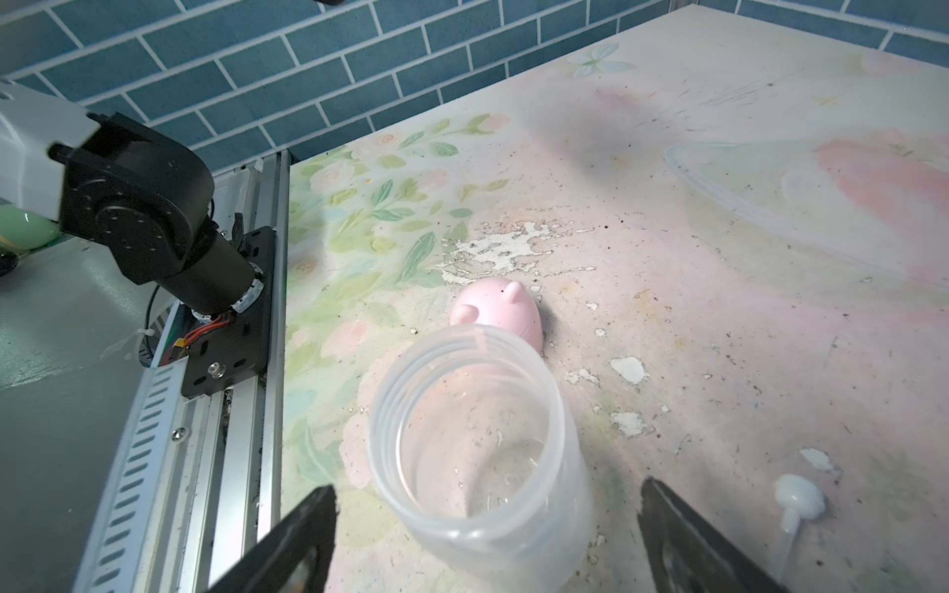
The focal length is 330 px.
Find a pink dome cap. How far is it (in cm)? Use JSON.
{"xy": [494, 307], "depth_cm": 21.2}
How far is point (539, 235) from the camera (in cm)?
31.3
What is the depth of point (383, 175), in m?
0.43
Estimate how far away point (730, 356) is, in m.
0.22
